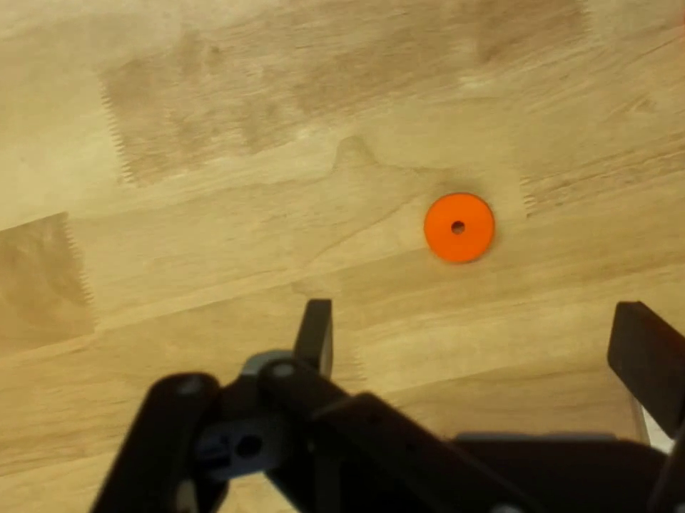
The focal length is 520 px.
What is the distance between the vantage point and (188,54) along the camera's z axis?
1.007 feet

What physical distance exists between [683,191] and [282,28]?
0.23 m

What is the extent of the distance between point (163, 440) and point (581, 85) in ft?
0.87

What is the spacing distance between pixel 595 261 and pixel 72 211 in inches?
12.12

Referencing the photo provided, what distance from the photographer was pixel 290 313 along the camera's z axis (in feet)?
1.02

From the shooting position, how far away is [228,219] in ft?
1.02

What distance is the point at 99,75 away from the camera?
0.32 meters

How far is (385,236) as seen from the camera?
0.968ft

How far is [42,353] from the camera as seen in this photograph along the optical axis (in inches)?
13.61

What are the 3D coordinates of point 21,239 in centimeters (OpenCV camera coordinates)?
(-20.0, -1.0, 34.0)

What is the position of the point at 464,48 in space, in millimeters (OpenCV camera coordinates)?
(66, -111, 277)

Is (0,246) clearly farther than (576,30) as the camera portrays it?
Yes

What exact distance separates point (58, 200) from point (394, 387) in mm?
234

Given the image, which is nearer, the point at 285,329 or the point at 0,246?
the point at 285,329

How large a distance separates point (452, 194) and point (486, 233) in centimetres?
2.8

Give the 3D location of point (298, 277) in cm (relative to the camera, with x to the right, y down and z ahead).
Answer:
(-2.5, 1.2, 30.8)

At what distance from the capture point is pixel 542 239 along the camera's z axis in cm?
27.9

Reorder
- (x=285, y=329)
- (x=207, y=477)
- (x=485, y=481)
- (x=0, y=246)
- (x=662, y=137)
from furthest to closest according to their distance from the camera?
(x=0, y=246), (x=285, y=329), (x=662, y=137), (x=207, y=477), (x=485, y=481)

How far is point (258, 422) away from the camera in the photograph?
11.3 cm

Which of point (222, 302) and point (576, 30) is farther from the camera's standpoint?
point (222, 302)

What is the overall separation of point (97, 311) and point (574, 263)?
0.28 m

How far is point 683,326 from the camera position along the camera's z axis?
269 mm

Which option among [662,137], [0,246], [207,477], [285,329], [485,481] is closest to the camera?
[485,481]
